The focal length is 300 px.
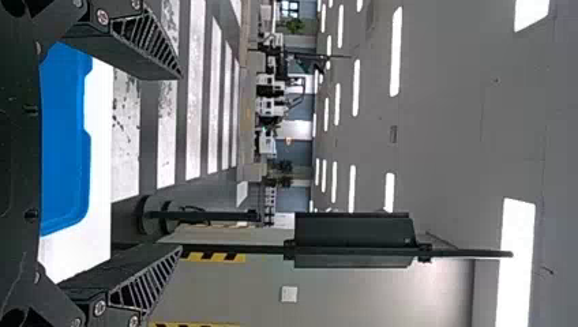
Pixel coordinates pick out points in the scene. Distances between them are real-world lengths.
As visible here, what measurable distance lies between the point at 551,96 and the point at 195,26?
10.939 ft

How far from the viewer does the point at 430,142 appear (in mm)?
3330

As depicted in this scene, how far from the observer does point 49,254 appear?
43.2 centimetres

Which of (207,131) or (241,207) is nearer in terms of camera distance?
(207,131)

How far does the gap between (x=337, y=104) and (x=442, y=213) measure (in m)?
6.073

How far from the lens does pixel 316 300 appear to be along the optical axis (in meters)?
2.433

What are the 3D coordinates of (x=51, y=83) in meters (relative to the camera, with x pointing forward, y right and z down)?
(0.372, -0.304, -0.100)

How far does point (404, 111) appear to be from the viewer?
4.099 m

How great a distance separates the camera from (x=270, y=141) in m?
9.793

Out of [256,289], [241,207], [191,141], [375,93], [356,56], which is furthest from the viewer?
[241,207]

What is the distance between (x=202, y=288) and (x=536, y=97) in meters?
2.784

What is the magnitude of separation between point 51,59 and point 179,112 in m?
2.776

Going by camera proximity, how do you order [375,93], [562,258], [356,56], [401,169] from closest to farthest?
[562,258] < [401,169] < [375,93] < [356,56]

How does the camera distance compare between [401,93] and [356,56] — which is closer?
[401,93]

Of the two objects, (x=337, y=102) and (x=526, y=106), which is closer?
(x=526, y=106)

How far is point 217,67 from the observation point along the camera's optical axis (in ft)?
14.771

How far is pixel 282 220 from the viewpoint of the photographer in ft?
41.085

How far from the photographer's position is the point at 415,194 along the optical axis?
3.637 meters

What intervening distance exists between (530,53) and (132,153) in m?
2.822

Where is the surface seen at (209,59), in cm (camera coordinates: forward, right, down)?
(401.8, -109.4, -141.2)

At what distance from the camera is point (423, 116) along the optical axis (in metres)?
3.509

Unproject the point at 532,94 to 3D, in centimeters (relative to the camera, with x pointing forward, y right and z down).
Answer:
(191.8, 159.6, -44.6)

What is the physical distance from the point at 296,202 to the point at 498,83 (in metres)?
10.919
